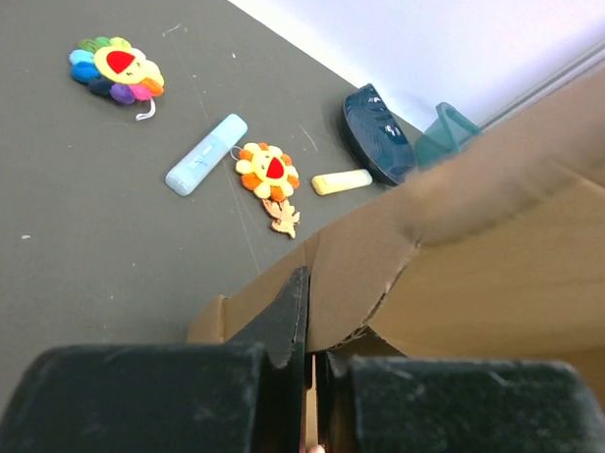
Could you estimate how far point (x=81, y=280) is from the camera? No need to be exact. Use a full sentence. The distance between the lens and point (x=81, y=280) is 0.24 m.
Is point (x=507, y=443) less than 0.01 m away from where the picture was taken? no
Distance from camera: which is greater, point (x=121, y=192) or point (x=9, y=220)? Use a full sentence. When point (x=121, y=192) and point (x=9, y=220) are compared by camera distance, the farther is point (x=121, y=192).
How much distance lies between point (x=507, y=443) and point (x=361, y=78), point to point? No need to be exact. Use a full sentence. Taking depth into account, point (x=507, y=443) and point (x=361, y=78) are 0.72 m apart.
Depth-wise, how much farther is point (x=201, y=15) than point (x=302, y=279)? No need to be exact. Use a full sentence. Along the optical axis, point (x=201, y=15) is offset behind point (x=302, y=279) by 0.34 m.
Quick check: how far is point (x=121, y=192) from point (x=302, y=279)? No need to be exact. Use a full sentence. The direct distance between point (x=121, y=192) and point (x=302, y=279) works out to 0.21 m.
Taking 1 m as the threshold, is point (x=361, y=78) beyond it from the camera? no
